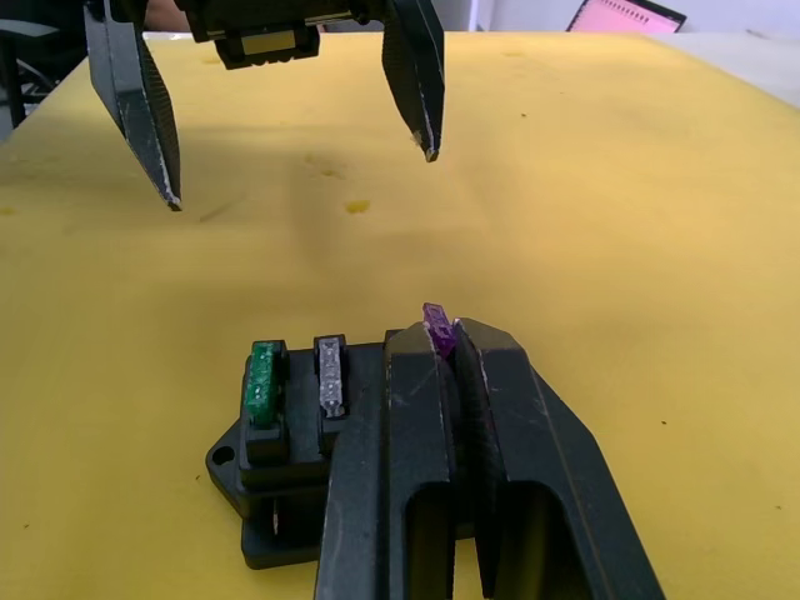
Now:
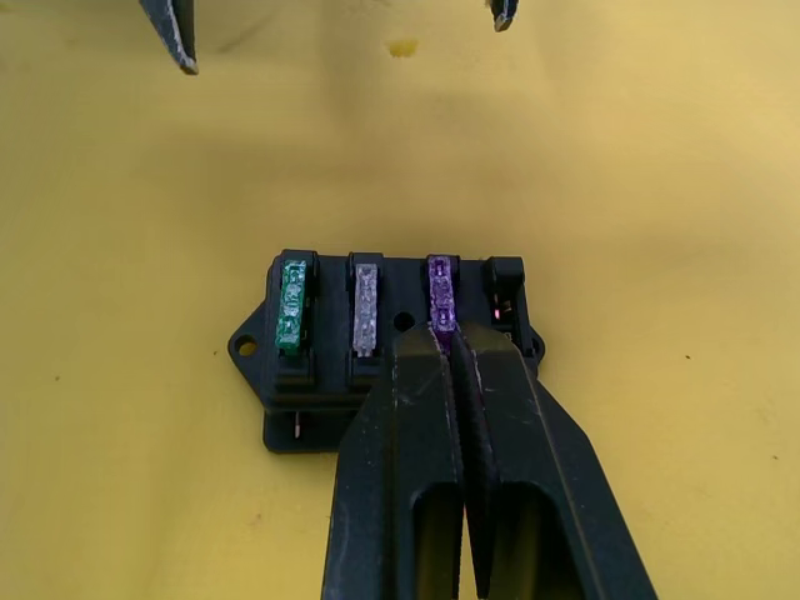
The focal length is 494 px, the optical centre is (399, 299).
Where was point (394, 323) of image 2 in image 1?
hidden
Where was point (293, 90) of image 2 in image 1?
[265, 244]
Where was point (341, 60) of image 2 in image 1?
[306, 219]
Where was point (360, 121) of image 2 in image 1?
[326, 262]
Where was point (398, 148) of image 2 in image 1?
[361, 279]
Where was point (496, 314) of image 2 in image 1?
hidden
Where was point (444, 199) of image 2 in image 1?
[407, 315]
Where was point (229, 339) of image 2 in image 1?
[207, 453]
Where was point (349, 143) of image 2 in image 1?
[317, 279]
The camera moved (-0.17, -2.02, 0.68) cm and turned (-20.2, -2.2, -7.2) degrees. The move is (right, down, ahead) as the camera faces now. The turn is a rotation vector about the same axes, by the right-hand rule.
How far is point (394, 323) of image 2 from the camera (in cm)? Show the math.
Same point in image 1: hidden, so can't triangulate
Estimated depth ≈ 12.0 cm
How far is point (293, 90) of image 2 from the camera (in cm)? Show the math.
Same point in image 1: (265, 244)
Lens distortion: small
Without the rotation = (265, 244) rotated by (20.2, 2.2, 7.2) degrees = (291, 36)
Disparity in y = 36 - 90 = -54 px
Pixels from centre = 36 - 299 = -263 px
Depth = (focal length · move down - pixels from centre · move ahead) / disparity = (494 · (-2.02) - (-263) · 0.68) / (-54) = (-997.88 - (-178.84)) / (-54) = -819.04 / (-54) = 15.2 cm
